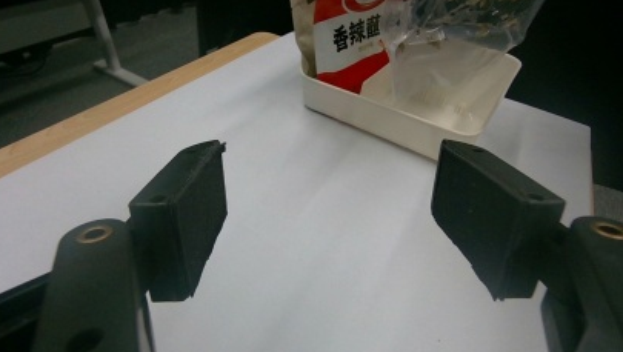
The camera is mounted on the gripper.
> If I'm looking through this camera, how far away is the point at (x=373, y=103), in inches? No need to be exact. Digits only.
15
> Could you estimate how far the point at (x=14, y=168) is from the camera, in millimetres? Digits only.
346
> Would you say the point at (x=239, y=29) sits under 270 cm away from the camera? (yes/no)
Yes.
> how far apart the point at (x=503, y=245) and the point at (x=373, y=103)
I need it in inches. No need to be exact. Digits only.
12
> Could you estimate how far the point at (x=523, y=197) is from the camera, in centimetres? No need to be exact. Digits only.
7
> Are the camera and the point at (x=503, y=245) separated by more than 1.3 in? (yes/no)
Yes.
